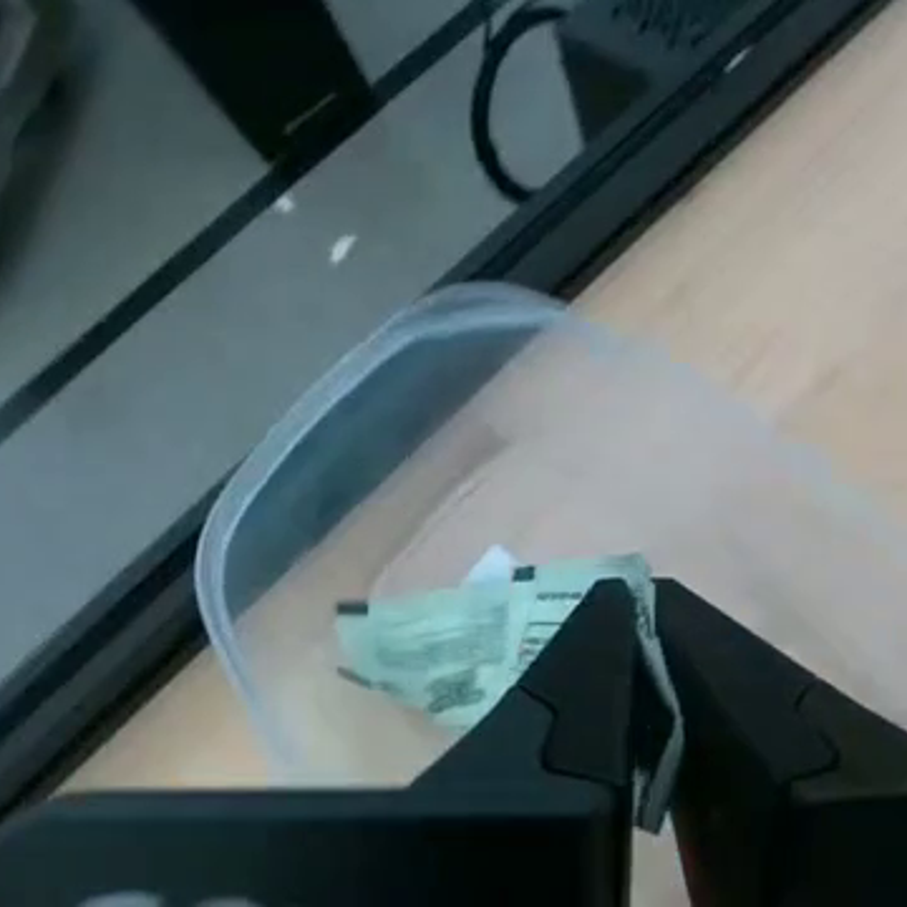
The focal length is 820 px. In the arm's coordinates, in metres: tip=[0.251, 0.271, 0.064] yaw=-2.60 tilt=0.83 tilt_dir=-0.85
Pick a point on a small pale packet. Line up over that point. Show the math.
Small pale packet: at (663, 747)
Spot straight below the gripper: (670, 699)
Gap right in the image ≈ 0.004 m
Gap up in the image ≈ -0.020 m
Image right, in the arm's axes = (cos(yaw), sin(yaw)) = (cos(-2.60), sin(-2.60)) = (-0.857, -0.516)
Image up, in the arm's axes = (-sin(yaw), cos(yaw)) = (0.516, -0.857)
Move = gap right × image right + gap up × image up = 0.004 × (-0.857, -0.516) + (-0.020) × (0.516, -0.857) = (-0.014, 0.015) m
Target = tip + move = (0.251, 0.271) + (-0.014, 0.015) = (0.237, 0.286) m
Length of the move = √((-0.014)² + 0.015²) = 0.021 m
Lined up before the move (within 0.02 m)? 0.021 ≥ 0.02, so no
